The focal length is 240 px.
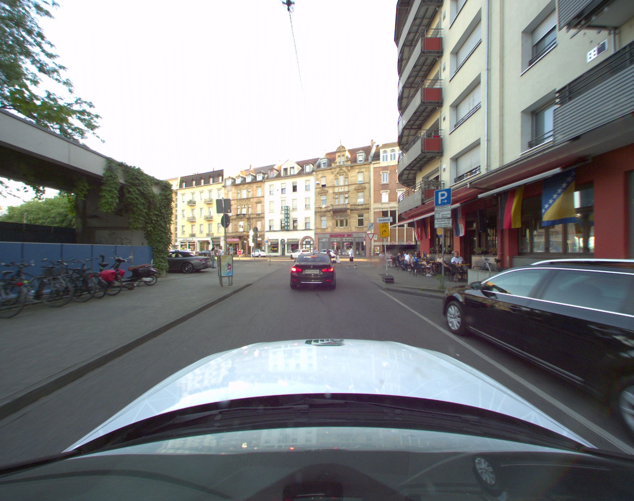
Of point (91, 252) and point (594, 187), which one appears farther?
point (91, 252)

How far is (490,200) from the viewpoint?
10.1 meters

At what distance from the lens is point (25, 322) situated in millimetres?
4723

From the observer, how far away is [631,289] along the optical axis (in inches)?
83.8

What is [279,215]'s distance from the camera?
49.1 m

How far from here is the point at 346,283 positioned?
10817mm

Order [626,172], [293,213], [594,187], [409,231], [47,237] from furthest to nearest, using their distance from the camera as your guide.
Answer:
[293,213]
[409,231]
[47,237]
[594,187]
[626,172]

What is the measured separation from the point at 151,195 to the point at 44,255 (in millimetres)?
4622

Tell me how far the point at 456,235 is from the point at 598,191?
19.9 ft

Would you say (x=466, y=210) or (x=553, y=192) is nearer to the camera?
(x=553, y=192)

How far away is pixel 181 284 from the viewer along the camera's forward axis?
9951 millimetres

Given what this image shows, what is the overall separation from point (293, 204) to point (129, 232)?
36949mm

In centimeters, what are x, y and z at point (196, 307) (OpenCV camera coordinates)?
(-324, 149, 616)

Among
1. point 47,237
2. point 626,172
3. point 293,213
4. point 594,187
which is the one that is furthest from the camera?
point 293,213

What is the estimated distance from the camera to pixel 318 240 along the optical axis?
45883mm

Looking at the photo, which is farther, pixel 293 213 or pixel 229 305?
pixel 293 213

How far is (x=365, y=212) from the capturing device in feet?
139

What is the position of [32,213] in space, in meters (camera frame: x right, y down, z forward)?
(-33.18, -4.02, 27.22)

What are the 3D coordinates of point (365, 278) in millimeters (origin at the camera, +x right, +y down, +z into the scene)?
(2449, 1589, 13225)

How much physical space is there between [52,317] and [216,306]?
3228 mm

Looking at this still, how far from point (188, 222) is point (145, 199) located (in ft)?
181

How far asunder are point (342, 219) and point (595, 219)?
38.2 meters

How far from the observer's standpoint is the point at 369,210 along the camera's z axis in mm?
41980
